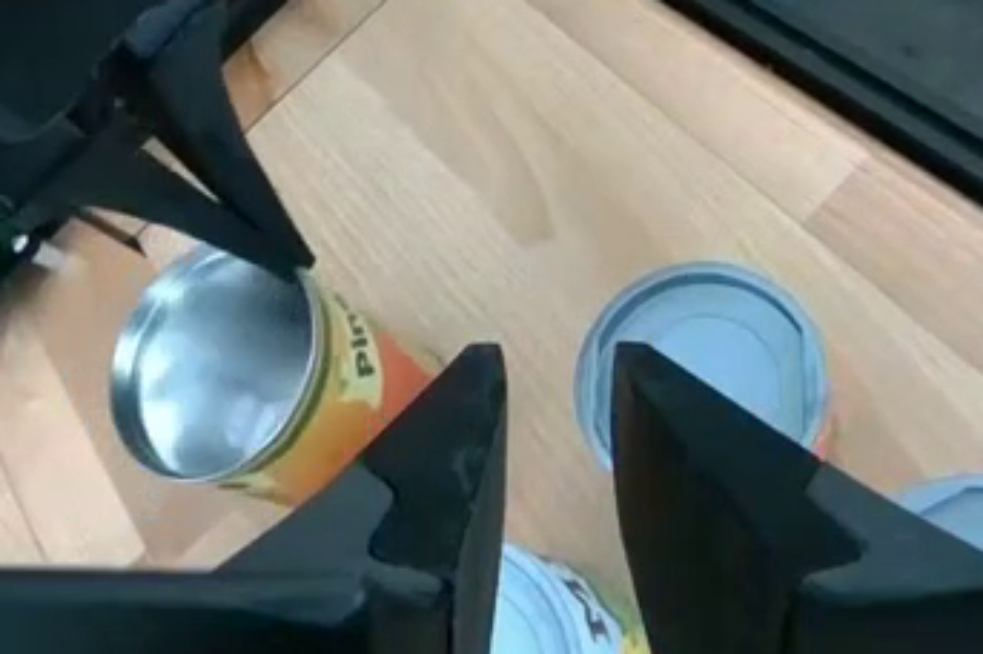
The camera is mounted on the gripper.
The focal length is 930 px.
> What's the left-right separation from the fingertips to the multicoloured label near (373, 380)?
The left/right displacement of the multicoloured label near (373, 380) relative to the tool tip is 0.037 metres left.
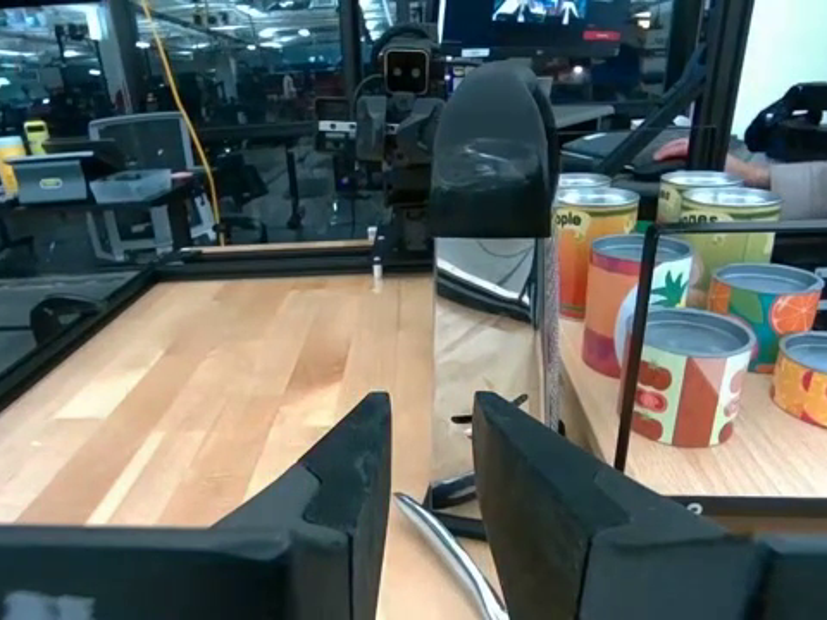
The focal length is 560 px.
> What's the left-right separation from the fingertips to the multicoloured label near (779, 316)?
The left/right displacement of the multicoloured label near (779, 316) relative to the tool tip is 0.251 metres right.
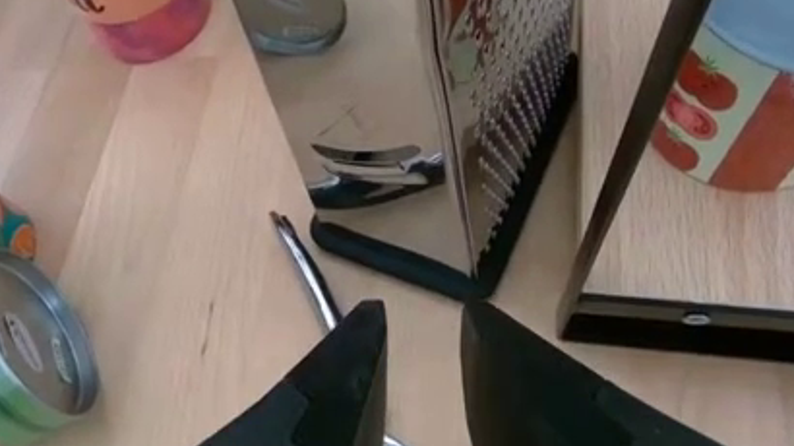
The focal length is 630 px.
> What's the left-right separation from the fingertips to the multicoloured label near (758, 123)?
The left/right displacement of the multicoloured label near (758, 123) relative to the tool tip is 0.096 metres right.
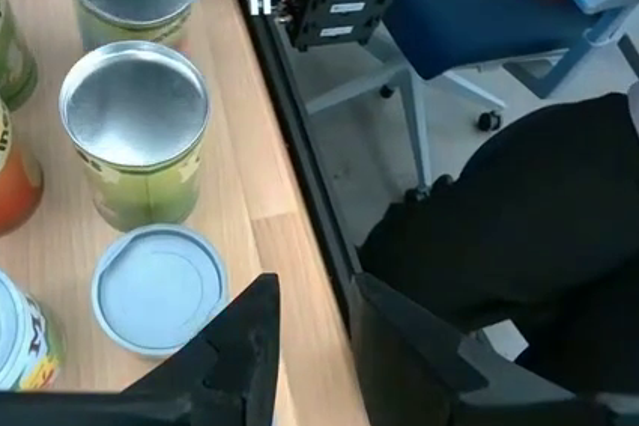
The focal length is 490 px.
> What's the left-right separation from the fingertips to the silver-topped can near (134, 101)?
The left/right displacement of the silver-topped can near (134, 101) relative to the tool tip is 0.072 metres left.
